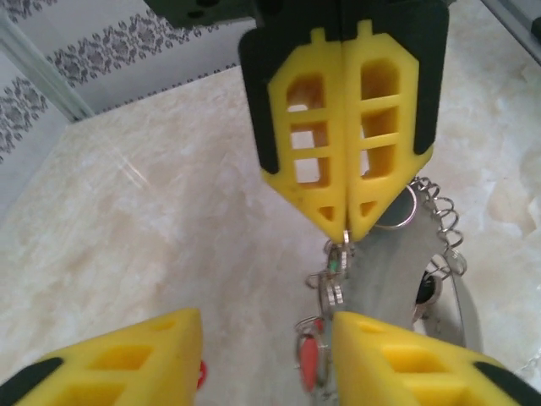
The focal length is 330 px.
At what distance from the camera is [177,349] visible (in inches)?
2.93

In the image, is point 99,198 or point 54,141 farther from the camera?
point 54,141

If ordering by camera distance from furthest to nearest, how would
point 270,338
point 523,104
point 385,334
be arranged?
point 523,104 → point 270,338 → point 385,334

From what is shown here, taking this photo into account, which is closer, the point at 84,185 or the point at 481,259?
the point at 481,259

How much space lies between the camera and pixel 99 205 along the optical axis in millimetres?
428

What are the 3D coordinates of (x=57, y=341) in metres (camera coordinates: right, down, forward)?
(-0.194, 0.127, 0.307)

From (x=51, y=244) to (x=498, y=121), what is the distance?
0.498 metres

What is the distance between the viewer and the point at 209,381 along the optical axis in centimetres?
23.1

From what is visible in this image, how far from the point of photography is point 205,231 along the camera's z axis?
326 mm

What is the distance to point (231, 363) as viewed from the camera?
0.234m

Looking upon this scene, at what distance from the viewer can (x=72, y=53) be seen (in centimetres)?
62.6

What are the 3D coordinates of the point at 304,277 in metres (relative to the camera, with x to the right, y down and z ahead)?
(0.030, 0.054, 0.255)

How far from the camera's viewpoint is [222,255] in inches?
11.76

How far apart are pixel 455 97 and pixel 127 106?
20.54 inches

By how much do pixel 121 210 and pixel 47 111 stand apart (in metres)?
0.416

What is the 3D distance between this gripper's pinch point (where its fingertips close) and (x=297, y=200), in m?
0.038

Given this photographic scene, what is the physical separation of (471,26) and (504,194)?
24.5cm

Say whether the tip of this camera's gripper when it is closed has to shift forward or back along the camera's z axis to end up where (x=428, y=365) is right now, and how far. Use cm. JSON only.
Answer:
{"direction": "back", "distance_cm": 2.3}

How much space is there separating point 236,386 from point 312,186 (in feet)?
0.582

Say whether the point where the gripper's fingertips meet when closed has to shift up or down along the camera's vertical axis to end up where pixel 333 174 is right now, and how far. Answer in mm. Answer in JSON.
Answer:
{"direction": "up", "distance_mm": 43}

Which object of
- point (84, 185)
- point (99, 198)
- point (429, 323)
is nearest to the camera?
point (429, 323)

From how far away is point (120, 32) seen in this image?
1.929ft

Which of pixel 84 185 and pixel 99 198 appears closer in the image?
pixel 99 198

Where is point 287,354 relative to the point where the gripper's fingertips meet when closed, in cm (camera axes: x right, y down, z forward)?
(1.5, 6.6, 12.9)

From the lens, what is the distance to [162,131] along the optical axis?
48.9cm

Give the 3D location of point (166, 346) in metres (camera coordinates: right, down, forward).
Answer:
(-0.021, 0.030, 0.070)

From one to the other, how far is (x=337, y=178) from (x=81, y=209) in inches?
16.95
